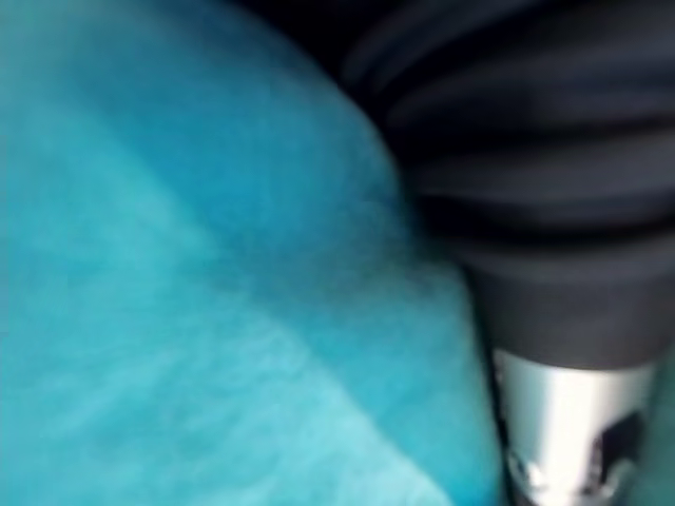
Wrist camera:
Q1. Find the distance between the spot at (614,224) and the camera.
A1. Roughly 6.1 centimeters

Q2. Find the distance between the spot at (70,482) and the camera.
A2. Roughly 7.1 centimeters

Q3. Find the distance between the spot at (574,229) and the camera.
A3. Roughly 6.2 centimeters

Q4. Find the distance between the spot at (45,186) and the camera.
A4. Roughly 7.7 centimeters

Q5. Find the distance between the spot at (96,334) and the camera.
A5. Roughly 8.2 centimeters

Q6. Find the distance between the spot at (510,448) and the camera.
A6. Roughly 9.9 centimeters

